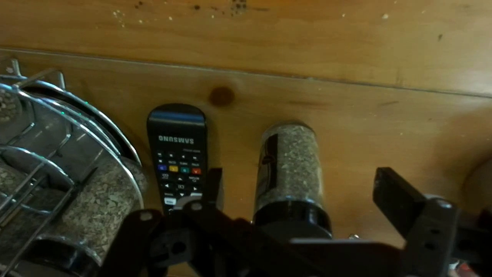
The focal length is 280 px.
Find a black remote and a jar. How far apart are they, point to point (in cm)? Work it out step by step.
Black remote: pixel (177, 154), depth ≈ 20.9 cm
Jar: pixel (294, 165), depth ≈ 16.6 cm
Difference across the image ≈ 7.9 cm
Depth difference = 20.9 - 16.6 = 4.3 cm
Total distance = √(difference across the image² + depth difference²) = √(7.9² + 4.3²) = 9.0 cm
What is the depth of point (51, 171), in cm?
24.7
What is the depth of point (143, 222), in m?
0.102
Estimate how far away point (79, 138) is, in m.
0.224
